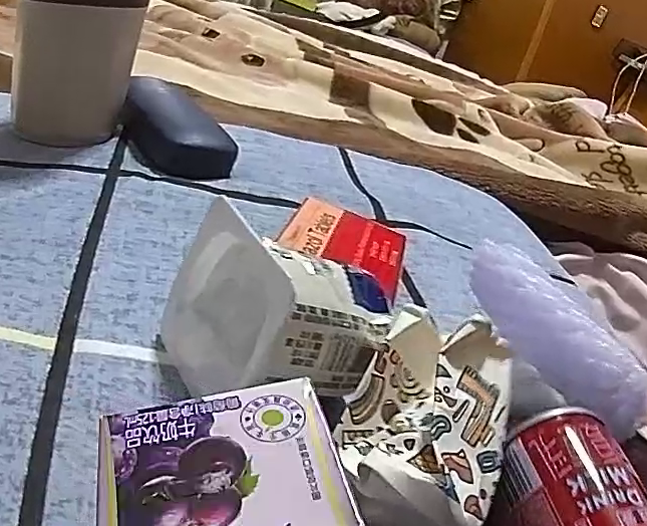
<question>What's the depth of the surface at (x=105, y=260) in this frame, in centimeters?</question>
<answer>26.1 centimeters.</answer>
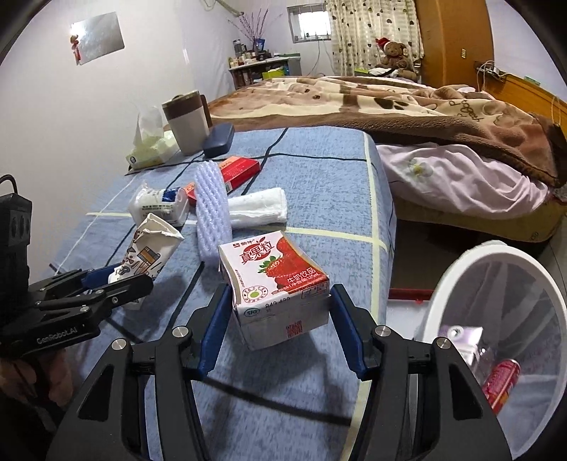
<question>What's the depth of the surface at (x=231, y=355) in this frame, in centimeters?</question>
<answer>14.1 centimeters.</answer>
